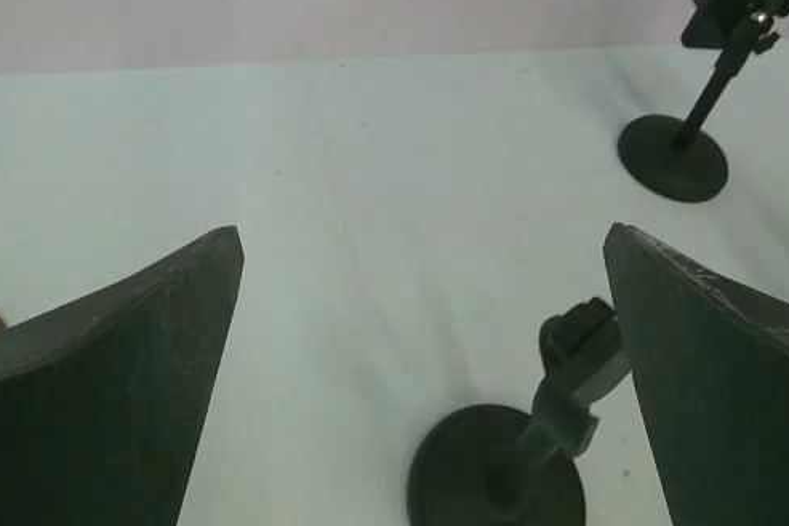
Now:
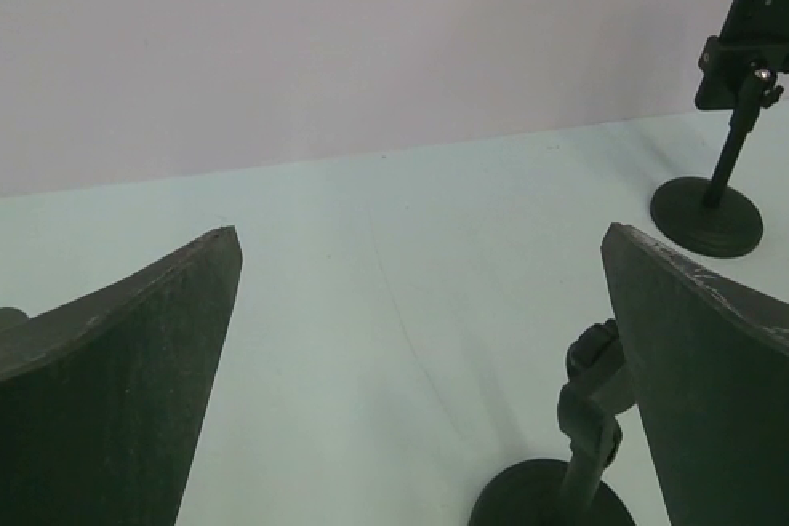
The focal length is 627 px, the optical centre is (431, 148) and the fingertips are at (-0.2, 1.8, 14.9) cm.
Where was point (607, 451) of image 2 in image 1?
[584, 447]
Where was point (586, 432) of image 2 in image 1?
[563, 428]
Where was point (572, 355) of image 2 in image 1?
[550, 334]
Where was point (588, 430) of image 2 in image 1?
[565, 427]
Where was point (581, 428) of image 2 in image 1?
[557, 423]
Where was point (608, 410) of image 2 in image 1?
[588, 402]
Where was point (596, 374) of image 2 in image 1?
[581, 366]
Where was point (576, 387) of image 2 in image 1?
[558, 382]
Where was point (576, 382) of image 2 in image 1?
[559, 375]
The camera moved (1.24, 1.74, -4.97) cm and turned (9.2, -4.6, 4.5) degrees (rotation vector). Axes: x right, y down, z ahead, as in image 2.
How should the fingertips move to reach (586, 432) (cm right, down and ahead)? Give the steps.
Match in image 1: (563, 428)
Lens distortion: small
Without the rotation = (563, 428) rotated by (-9.2, 4.6, -4.5) degrees = (660, 553)
Parallax in y = 553 - 432 = 121 px
Pixels from centre = 553 - 148 = 405 px
Depth = (focal length * move down - pixels from centre * move ahead) / parallax = (627 * 1.74 - 405 * (-4.97)) / 121 = (1090.98 - (-2012.85)) / 121 = 3103.83 / 121 = 25.7 cm
Right of the camera = (x - centre x) * depth / focal length = (586 - 431) * 25.7 / 627 = 6.4 cm
Down from the camera = (y - centre y) * depth / focal length = (432 - 148) * 25.7 / 627 = 11.6 cm
From the fingertips = (right, down, depth) - fingertips = (6.4, 11.6, 25.7) - (-0.2, 1.8, 14.9) = (6.6, 9.8, 10.8) cm
Between the fingers? no
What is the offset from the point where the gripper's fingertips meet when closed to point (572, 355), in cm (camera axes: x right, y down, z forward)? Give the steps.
Match in image 1: (550, 334)
Lens distortion: small
Without the rotation = (550, 334) rotated by (-9.2, 4.6, -4.5) degrees = (632, 442)
Parallax in y = 442 - 355 = 87 px
Pixels from centre = 442 - 148 = 294 px
Depth = (focal length * move down - pixels from centre * move ahead) / parallax = (627 * 1.74 - 294 * (-4.97)) / 87 = (1090.98 - (-1461.18)) / 87 = 2552.16 / 87 = 29.3 cm
Right of the camera = (x - centre x) * depth / focal length = (572 - 431) * 29.3 / 627 = 6.6 cm
Down from the camera = (y - centre y) * depth / focal length = (355 - 148) * 29.3 / 627 = 9.7 cm
From the fingertips = (right, down, depth) - fingertips = (6.6, 9.7, 29.3) - (-0.2, 1.8, 14.9) = (6.8, 7.9, 14.4) cm
Between the fingers? no
